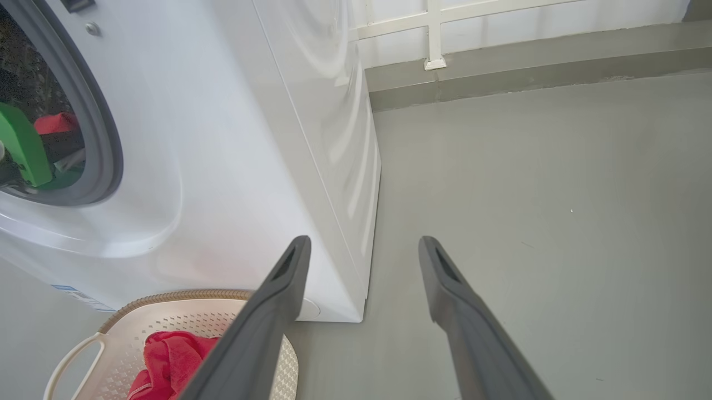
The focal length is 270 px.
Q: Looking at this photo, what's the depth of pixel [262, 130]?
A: about 198mm
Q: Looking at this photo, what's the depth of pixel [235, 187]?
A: about 243mm
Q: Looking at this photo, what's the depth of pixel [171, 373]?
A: about 348mm
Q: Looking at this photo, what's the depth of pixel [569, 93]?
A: about 818mm
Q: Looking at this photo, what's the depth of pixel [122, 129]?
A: about 235mm
